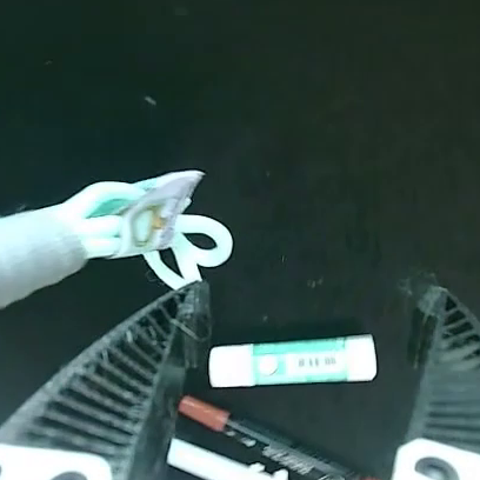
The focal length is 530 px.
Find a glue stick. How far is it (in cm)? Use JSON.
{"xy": [290, 361], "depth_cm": 27.2}
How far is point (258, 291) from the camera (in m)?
0.28
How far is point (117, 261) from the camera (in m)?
0.29
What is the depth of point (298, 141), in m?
0.28
